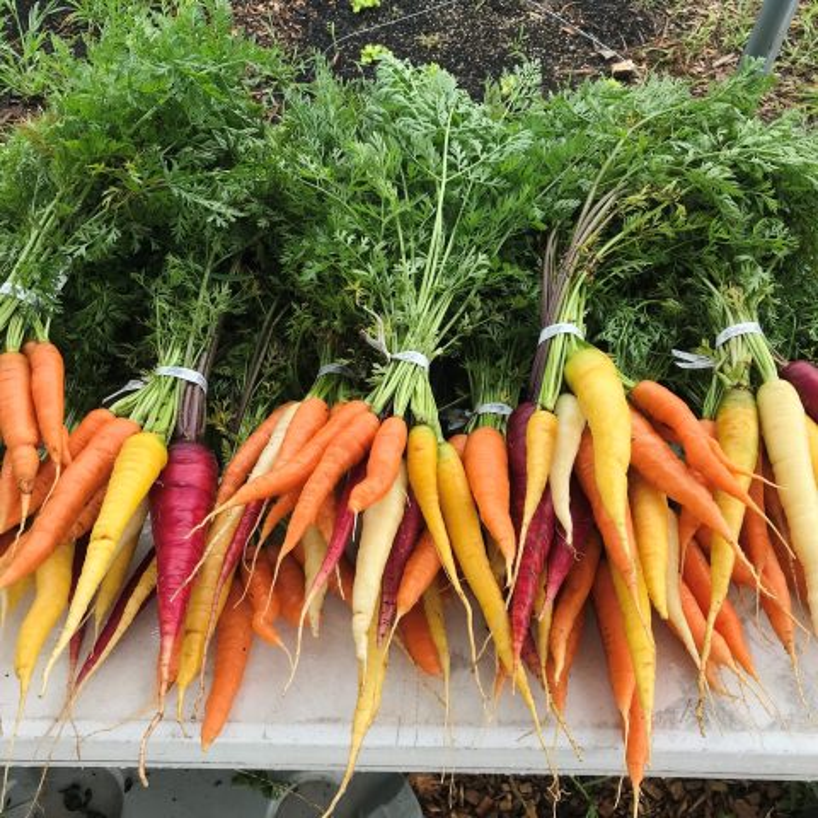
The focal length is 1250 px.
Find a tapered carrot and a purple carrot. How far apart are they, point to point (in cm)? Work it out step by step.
Tapered carrot: at (614, 643), depth ≈ 74.7 cm
Purple carrot: at (178, 539), depth ≈ 75.3 cm
Offset in the image plane ≈ 26.8 cm
Depth offset = 75.3 - 74.7 = 0.6 cm
Straight-line distance = sqrt(offset in the image plane^2 + depth offset^2) = sqrt(26.8^2 + 0.6^2) = 26.8 cm
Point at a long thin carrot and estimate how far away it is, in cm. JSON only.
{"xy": [227, 663], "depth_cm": 74.4}
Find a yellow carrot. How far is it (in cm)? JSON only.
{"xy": [111, 524], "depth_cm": 74.2}
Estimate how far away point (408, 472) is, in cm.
77.8
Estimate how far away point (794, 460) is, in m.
0.772
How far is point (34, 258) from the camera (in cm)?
82.7
